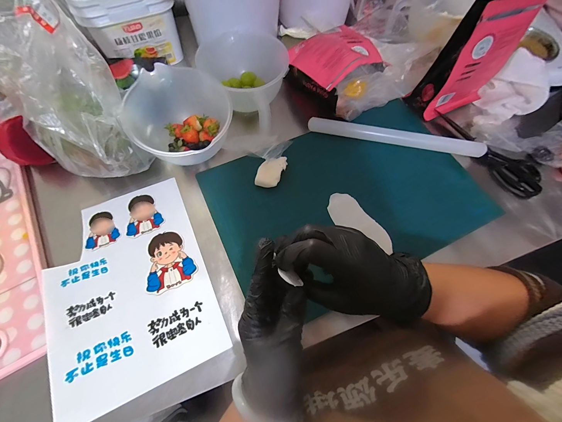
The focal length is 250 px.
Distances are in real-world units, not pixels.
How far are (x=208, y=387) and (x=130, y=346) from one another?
11.6cm

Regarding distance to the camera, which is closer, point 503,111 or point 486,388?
point 486,388

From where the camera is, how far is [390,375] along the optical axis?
0.892 ft

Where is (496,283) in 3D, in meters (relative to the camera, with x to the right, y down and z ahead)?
(0.247, 0.083, 0.283)

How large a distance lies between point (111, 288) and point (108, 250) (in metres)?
0.06

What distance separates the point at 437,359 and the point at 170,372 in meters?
0.31

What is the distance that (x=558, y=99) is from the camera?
1.657 ft

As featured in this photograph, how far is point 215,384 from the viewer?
313 millimetres

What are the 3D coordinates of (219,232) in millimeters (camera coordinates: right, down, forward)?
(-96, 34, 390)

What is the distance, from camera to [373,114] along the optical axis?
466mm

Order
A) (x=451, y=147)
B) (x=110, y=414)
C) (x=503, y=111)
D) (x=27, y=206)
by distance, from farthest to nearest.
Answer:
1. (x=503, y=111)
2. (x=451, y=147)
3. (x=27, y=206)
4. (x=110, y=414)

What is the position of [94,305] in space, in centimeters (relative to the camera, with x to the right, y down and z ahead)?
(-25.8, 13.0, 34.3)

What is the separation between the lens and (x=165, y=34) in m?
0.49

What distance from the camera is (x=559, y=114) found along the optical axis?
501mm

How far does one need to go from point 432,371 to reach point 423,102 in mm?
464

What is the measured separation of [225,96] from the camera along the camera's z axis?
1.275 feet

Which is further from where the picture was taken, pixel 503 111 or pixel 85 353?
pixel 503 111

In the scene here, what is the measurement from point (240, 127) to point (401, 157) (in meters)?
0.32

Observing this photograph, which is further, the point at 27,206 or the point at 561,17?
the point at 561,17

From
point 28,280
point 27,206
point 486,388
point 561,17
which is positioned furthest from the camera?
point 561,17

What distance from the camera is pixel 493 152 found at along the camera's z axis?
450 millimetres

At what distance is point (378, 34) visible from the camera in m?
0.56

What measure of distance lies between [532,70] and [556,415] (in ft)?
1.86
